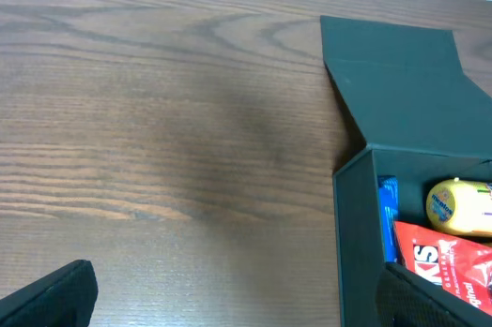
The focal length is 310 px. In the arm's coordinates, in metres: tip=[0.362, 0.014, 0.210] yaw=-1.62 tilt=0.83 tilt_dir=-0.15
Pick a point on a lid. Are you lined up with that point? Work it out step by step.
Lid: at (422, 111)
Spot straight below the gripper: (208, 284)
Gap right in the picture ≈ 0.225 m
Gap up in the picture ≈ 0.179 m
Picture right, in the arm's axes = (cos(yaw), sin(yaw)) = (cos(-1.62), sin(-1.62)) = (-0.049, -0.999)
Picture up, in the arm's axes = (-sin(yaw), cos(yaw)) = (0.999, -0.049)
Move = gap right × picture right + gap up × picture up = 0.225 × (-0.049, -0.999) + 0.179 × (0.999, -0.049) = (0.168, -0.234) m
Target = tip + move = (0.362, 0.014) + (0.168, -0.234) = (0.530, -0.220) m
Distance to move = √(0.168² + (-0.234)²) = 0.288 m
Lined up (within 0.02 m)? 0.288 ≥ 0.02, so no
